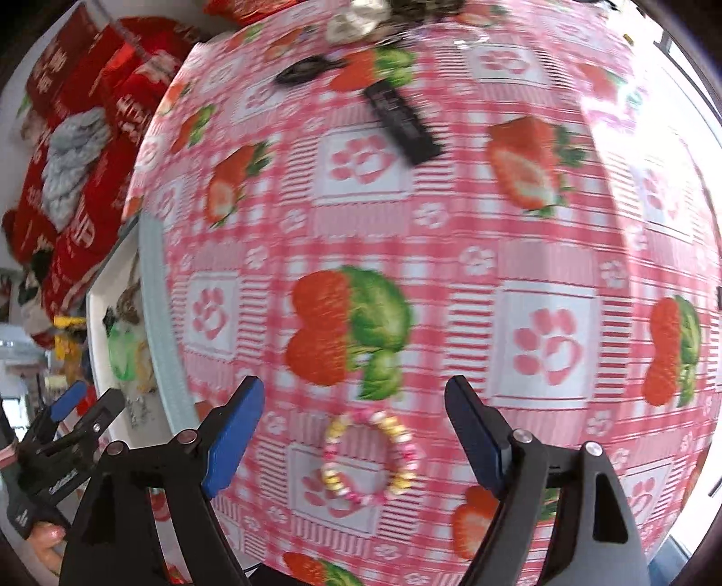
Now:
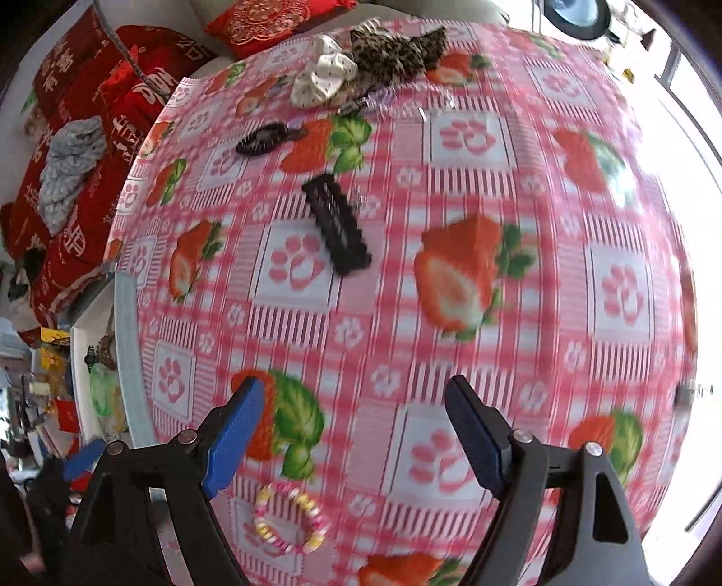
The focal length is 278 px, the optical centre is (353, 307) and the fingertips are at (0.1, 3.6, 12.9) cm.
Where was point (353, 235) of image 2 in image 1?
[422, 129]
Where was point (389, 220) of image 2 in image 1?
[451, 120]
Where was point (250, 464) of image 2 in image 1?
[317, 391]
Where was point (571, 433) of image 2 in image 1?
[649, 315]
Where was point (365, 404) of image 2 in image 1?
[457, 289]
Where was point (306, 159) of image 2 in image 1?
[354, 80]
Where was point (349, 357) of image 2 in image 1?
[434, 240]
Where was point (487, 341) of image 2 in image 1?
[564, 219]
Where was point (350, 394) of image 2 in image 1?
[439, 279]
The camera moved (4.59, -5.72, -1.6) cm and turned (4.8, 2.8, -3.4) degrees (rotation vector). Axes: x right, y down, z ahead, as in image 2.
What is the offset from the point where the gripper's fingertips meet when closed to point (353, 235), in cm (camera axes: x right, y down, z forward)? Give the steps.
Same point in image 1: (422, 129)
Lens distortion: too large to triangulate
Estimated depth: about 19.0 cm
Right of the camera: about 0.0 cm
Down from the camera: about -5.1 cm
Offset = (right, down, depth) - fingertips = (0.0, -5.1, 19.0) - (0.1, 3.6, 12.9) = (-0.1, -8.7, 6.1) cm
If I closed now, would that point be between the fingertips? no
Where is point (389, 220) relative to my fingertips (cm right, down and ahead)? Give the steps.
Same point in image 1: (451, 120)
Lens distortion: too large to triangulate
Estimated depth: about 19.1 cm
Right of the camera: about 2.6 cm
Down from the camera: about -6.2 cm
Offset = (right, down, depth) - fingertips = (2.6, -6.2, 19.1) - (0.1, 3.6, 12.9) = (2.5, -9.8, 6.2) cm
If I closed now, would that point be between the fingertips? no
